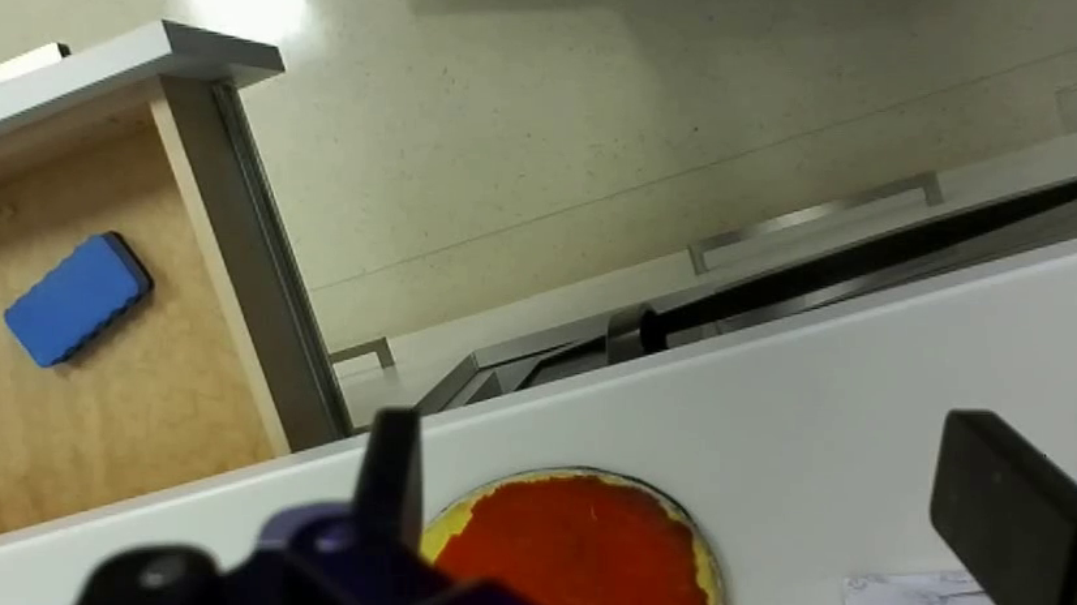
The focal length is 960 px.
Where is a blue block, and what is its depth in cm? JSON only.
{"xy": [99, 282], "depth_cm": 70.2}
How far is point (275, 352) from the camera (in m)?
0.651
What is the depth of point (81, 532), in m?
0.574
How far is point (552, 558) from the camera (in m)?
0.502
